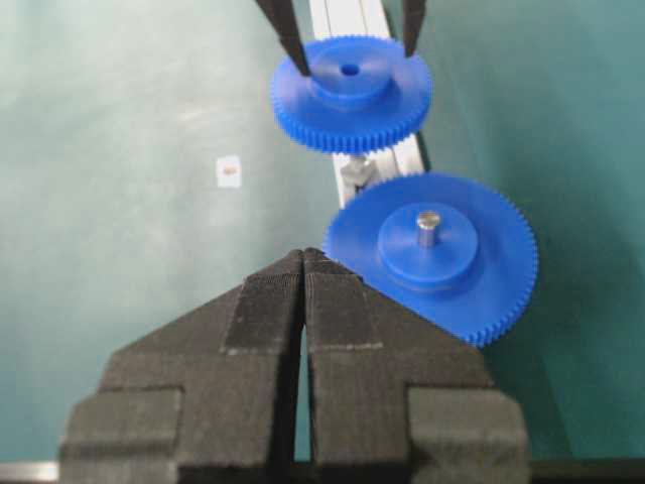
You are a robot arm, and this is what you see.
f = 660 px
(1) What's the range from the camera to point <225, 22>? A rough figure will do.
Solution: About 23 inches.
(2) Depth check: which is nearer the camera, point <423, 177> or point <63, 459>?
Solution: Point <63, 459>.
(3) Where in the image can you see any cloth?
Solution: No cloth in view.
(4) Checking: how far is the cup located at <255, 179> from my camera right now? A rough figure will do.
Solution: Cup not visible.
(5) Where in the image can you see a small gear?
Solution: <352, 101>
